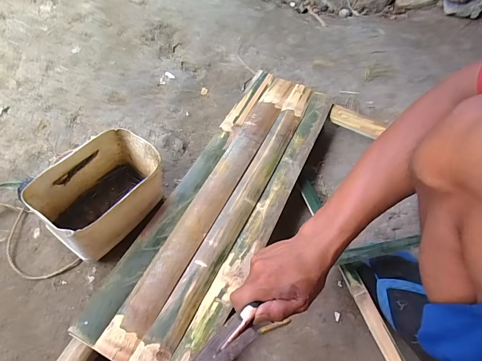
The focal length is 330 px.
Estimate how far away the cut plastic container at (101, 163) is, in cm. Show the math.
Edges: (50, 232), (147, 140)
Physical span ≈ 21.7 cm
Span in the image = √((147 - 50)² + (232 - 140)²) = 134 px
Distance from the camera = focal length × physical span / span in the image = 330 × 21.7 / 134 = 53.4 cm
